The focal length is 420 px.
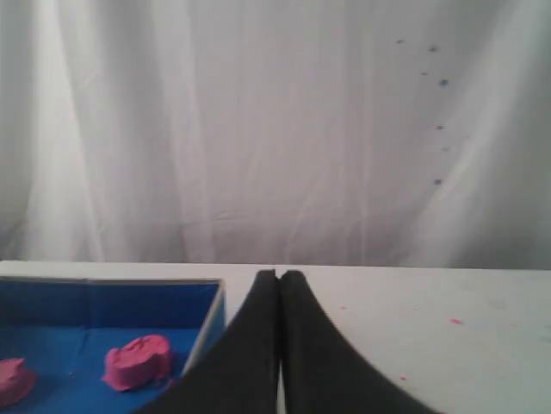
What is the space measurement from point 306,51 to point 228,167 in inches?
10.15

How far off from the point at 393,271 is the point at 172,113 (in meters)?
0.50

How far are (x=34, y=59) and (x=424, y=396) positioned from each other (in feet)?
2.73

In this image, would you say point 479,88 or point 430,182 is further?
point 430,182

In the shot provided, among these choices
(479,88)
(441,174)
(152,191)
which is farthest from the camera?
(152,191)

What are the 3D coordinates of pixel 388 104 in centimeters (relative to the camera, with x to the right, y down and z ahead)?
(19.5, -14.0, 72.4)

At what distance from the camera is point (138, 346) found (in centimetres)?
56.3

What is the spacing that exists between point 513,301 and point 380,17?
1.618ft

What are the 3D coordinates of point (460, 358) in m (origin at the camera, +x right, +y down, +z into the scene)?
(0.243, 0.223, 0.560)

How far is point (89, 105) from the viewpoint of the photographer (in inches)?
31.74

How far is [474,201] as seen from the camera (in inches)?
30.08

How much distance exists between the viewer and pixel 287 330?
86 mm

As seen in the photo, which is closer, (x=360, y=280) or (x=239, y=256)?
(x=360, y=280)

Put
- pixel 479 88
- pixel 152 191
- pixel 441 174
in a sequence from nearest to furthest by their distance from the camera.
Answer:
pixel 479 88 → pixel 441 174 → pixel 152 191

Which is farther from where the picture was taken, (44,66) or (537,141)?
(44,66)

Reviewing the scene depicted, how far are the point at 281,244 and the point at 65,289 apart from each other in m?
0.40

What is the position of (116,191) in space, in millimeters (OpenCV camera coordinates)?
(-321, 7, 867)

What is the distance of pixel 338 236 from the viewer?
0.83 meters

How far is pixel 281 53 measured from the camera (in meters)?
0.71

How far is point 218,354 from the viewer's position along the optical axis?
7.6cm

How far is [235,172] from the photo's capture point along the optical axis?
32.03 inches

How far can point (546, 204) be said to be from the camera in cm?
74.6

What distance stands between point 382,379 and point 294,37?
691mm
